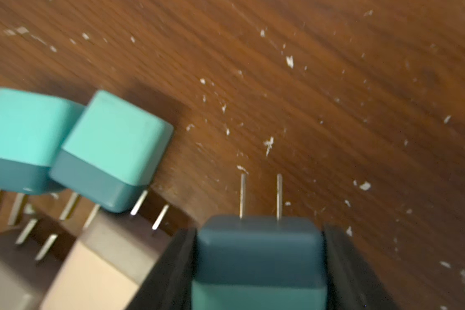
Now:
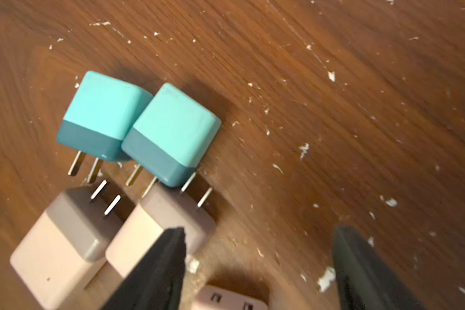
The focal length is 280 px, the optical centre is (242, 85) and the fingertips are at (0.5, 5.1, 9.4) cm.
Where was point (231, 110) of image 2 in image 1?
[183, 113]
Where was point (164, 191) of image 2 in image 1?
[109, 218]
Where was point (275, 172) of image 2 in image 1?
[240, 174]
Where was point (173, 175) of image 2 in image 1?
[119, 198]
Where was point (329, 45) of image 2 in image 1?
[284, 29]
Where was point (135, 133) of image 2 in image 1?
[65, 155]
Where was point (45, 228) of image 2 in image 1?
out of view
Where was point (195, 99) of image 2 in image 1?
[139, 105]
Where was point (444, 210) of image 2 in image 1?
[416, 184]
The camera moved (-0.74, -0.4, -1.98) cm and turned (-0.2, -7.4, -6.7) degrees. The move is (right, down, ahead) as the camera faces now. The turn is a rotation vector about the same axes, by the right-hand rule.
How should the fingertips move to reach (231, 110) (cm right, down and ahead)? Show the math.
Same point in image 1: (183, 113)
Lens distortion: small
Corrected for the turn = (183, 113) rotated by (0.2, 7.4, 6.7) degrees = (217, 107)
Disparity in x = 217 − 231 = -14 px
Pixels from centre = 217 − 242 = -25 px
Depth = (focal length × move right − pixels from centre × move ahead) ÷ disparity = (280 × (-0.74) − (-25) × (-1.98)) ÷ (-14) = (-207.2 − 49.5) ÷ (-14) = -256.7 ÷ (-14) = 18.3 cm
Right of the camera = (x − centre x) × depth ÷ focal length = (231 − 242) × 18.3 ÷ 280 = -0.7 cm
Down from the camera = (y − centre y) × depth ÷ focal length = (110 − 85) × 18.3 ÷ 280 = 1.6 cm
From the fingertips = (right, down, depth) − fingertips = (-0.7, 1.6, 18.3) − (0.5, 5.1, 9.4) = (-1.2, -3.5, 8.9) cm
Between the fingers? no
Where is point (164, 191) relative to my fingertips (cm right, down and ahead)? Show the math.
Same point in image 1: (109, 218)
Lens distortion: small
Corrected for the turn = (109, 218) rotated by (0.2, 7.4, 6.7) degrees = (138, 196)
Disparity in x = 138 − 164 = -26 px
Pixels from centre = 138 − 242 = -104 px
Depth = (focal length × move right − pixels from centre × move ahead) ÷ disparity = (280 × (-0.74) − (-104) × (-1.98)) ÷ (-26) = (-207.2 − 205.92) ÷ (-26) = -413.12 ÷ (-26) = 15.9 cm
Right of the camera ≈ -4.5 cm
Down from the camera ≈ 5.6 cm
From the fingertips = (right, down, depth) − fingertips = (-4.5, 5.6, 15.9) − (0.5, 5.1, 9.4) = (-5.0, 0.5, 6.5) cm
Between the fingers? no
